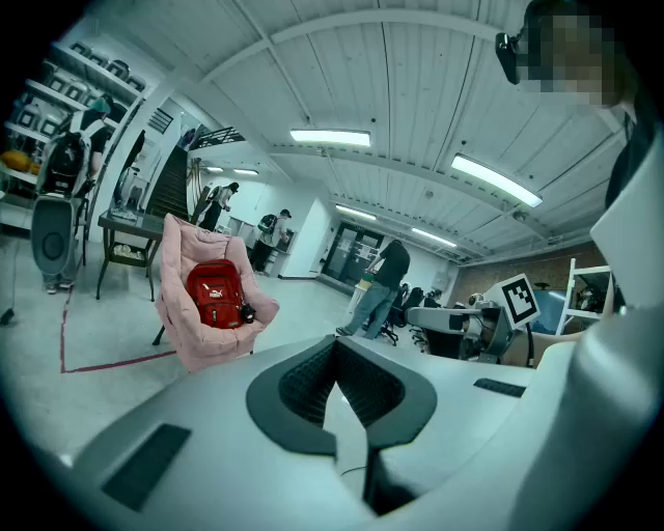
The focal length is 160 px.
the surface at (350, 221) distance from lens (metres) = 5.3
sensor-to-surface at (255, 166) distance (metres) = 4.3
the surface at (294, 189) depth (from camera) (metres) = 4.2
